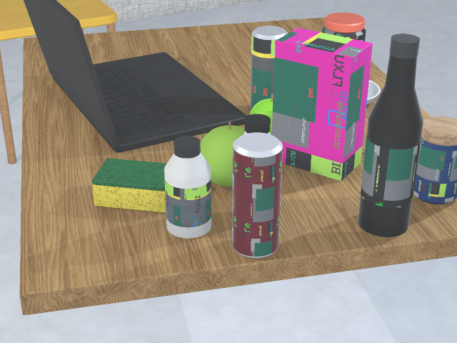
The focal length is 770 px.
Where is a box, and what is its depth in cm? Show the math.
Location: (320, 101)
Opposite edges: (311, 171), (324, 33)
Size in the image = sqrt((324 - 311)^2 + (171 - 33)^2) = 139 px
True size: about 18.2 cm
Distance = focal length * true size / size in the image = 770 * 18.2 / 139 = 100.8 cm
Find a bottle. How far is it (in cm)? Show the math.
Location: (393, 145)
Opposite edges: (381, 236), (406, 33)
Size in the image = sqrt((406 - 381)^2 + (236 - 33)^2) = 205 px
True size: about 23.5 cm
Distance = focal length * true size / size in the image = 770 * 23.5 / 205 = 88.3 cm
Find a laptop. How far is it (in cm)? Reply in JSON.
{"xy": [128, 86], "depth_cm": 125.2}
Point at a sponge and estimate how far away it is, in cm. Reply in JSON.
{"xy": [130, 185], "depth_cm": 92.9}
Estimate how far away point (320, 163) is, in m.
1.018
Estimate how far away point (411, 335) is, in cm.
185.2
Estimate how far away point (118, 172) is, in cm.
95.3
